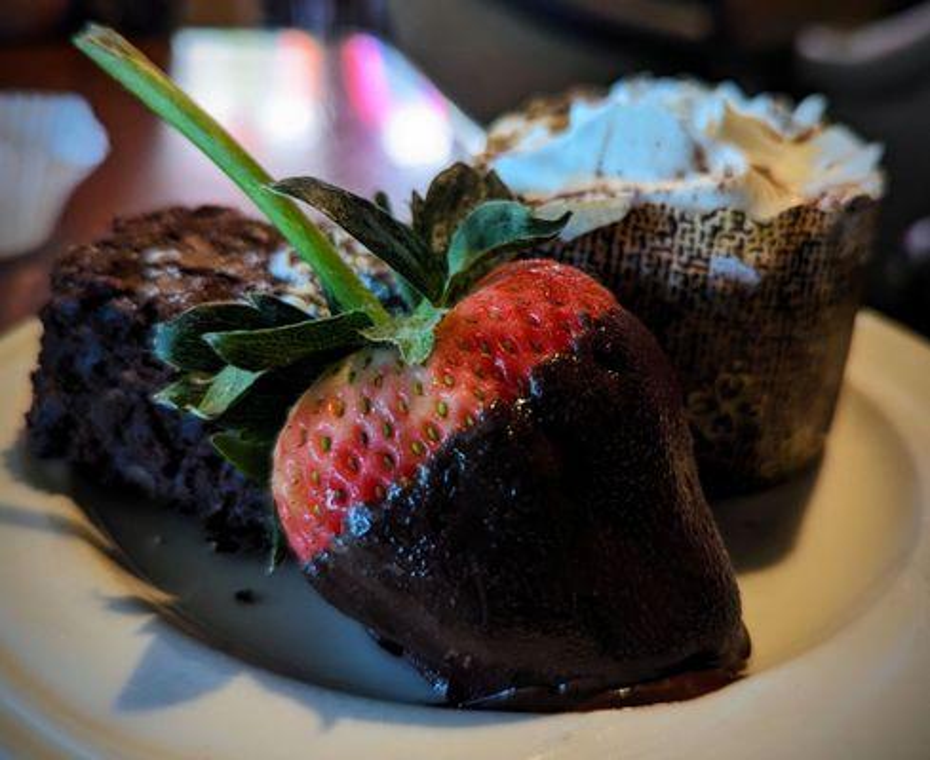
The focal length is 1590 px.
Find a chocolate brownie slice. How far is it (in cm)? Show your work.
Position in the image: (126, 367)
Edge pixels: (126, 485), (187, 211)
Apparent size = √((187 − 126)² + (485 − 211)²) = 281 px
True size ≈ 3.8 cm
Depth = focal length × true size / apparent size = 1590 × 3.8 / 281 = 21.5 cm
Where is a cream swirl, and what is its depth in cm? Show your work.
Position in the image: (681, 152)
Edge pixels: (487, 149), (879, 156)
Apparent size = √((879 − 487)² + (156 − 149)²) = 392 px
True size ≈ 5.6 cm
Depth = focal length × true size / apparent size = 1590 × 5.6 / 392 = 22.7 cm
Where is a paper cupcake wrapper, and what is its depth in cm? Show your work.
Position in the image: (742, 323)
Edge pixels: (681, 209), (814, 456)
Apparent size = √((814 − 681)² + (456 − 209)²) = 281 px
True size ≈ 3.9 cm
Depth = focal length × true size / apparent size = 1590 × 3.9 / 281 = 22.1 cm
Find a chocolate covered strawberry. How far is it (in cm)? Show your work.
Position in the image: (461, 445)
Edge pixels: (78, 40), (700, 690)
Apparent size = √((700 − 78)² + (690 − 40)²) = 900 px
True size ≈ 10.2 cm
Depth = focal length × true size / apparent size = 1590 × 10.2 / 900 = 18.0 cm
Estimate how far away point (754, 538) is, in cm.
22.5
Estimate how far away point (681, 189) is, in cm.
21.7
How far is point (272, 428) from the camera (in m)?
0.186
